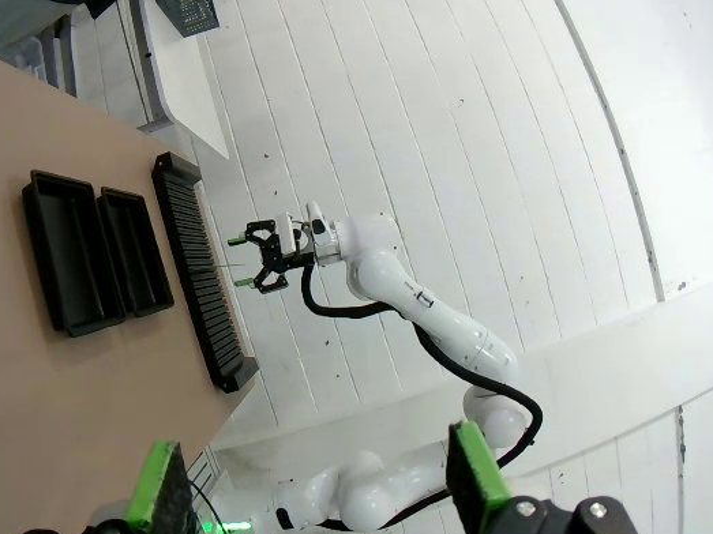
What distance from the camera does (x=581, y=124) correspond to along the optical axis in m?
2.07

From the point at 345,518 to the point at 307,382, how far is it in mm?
1179

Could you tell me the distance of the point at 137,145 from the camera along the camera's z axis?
83.4 cm

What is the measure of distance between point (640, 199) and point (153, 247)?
6.951 feet

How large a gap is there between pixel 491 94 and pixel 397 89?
0.42 meters

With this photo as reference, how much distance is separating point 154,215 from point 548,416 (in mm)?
1847

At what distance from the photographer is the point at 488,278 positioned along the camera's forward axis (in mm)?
2053

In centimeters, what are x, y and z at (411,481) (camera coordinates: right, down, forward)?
(11.5, 43.6, 93.7)

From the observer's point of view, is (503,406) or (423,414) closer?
(503,406)

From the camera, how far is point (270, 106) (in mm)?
2074

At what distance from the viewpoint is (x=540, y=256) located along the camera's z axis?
6.756ft

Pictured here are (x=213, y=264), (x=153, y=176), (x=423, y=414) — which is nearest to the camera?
(x=153, y=176)

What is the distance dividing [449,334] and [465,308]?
3.805 feet

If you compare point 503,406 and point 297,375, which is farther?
point 297,375

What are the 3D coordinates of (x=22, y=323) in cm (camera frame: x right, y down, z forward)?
(-32.8, 5.3, 40.5)

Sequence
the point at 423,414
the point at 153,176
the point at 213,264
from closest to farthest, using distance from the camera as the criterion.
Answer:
the point at 153,176 < the point at 213,264 < the point at 423,414

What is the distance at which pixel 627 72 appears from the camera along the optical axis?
6.669ft

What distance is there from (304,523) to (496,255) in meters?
1.44

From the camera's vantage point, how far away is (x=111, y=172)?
0.70 metres

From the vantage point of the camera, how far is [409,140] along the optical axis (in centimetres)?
206.4

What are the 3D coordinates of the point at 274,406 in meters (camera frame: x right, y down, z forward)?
(-0.357, 0.614, 2.088)

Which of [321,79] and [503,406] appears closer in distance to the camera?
[503,406]

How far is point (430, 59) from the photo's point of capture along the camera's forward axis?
2071 mm
